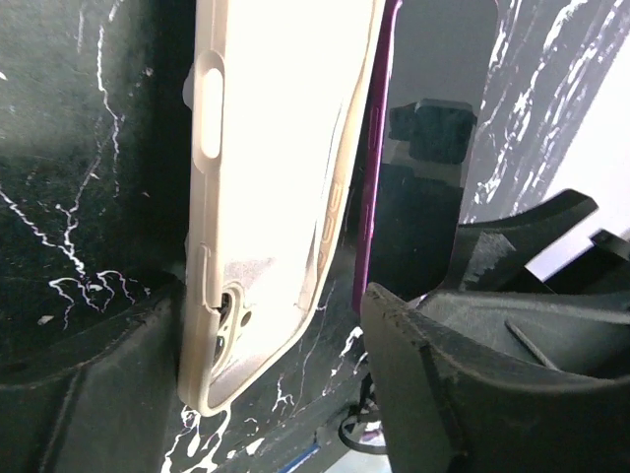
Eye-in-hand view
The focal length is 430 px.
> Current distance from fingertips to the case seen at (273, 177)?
approx 4.1 cm
